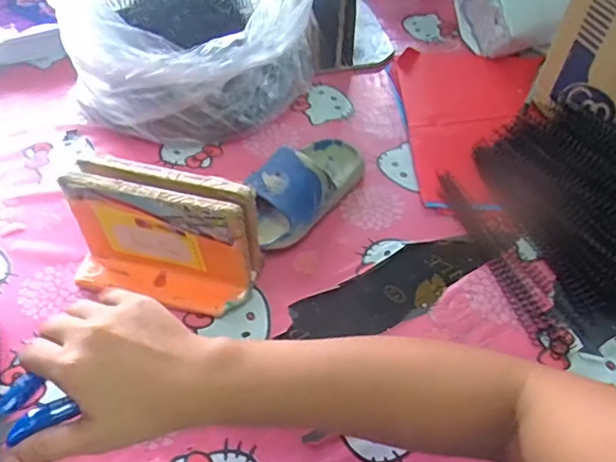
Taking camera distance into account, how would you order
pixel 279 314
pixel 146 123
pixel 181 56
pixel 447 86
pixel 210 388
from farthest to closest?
pixel 447 86, pixel 146 123, pixel 181 56, pixel 279 314, pixel 210 388

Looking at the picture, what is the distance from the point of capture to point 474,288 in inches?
19.70

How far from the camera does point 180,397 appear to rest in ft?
1.015

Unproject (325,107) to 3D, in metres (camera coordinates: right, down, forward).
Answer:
(0.022, -0.157, 0.687)

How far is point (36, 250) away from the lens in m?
0.531

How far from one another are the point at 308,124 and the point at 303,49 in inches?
4.14

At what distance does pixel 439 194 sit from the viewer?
0.574 m

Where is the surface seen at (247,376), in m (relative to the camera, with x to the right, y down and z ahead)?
(-0.036, 0.086, 0.317)

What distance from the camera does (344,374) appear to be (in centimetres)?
31.7

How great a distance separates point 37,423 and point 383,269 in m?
0.313

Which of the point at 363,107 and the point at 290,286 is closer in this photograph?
the point at 290,286

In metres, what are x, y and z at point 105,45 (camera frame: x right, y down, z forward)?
(-0.211, -0.193, 0.561)

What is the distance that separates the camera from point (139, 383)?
307 mm

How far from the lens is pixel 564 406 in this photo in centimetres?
29.0

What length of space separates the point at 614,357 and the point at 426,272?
170 millimetres

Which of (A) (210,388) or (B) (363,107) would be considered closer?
(A) (210,388)

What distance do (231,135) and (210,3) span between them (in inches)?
6.51

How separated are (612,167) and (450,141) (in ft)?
0.540

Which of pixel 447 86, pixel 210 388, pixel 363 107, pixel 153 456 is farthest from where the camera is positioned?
pixel 447 86

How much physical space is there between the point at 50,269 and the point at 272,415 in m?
0.309

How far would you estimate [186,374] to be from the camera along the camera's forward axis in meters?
0.312

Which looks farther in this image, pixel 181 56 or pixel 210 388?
pixel 181 56

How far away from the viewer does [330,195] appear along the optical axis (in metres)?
0.540
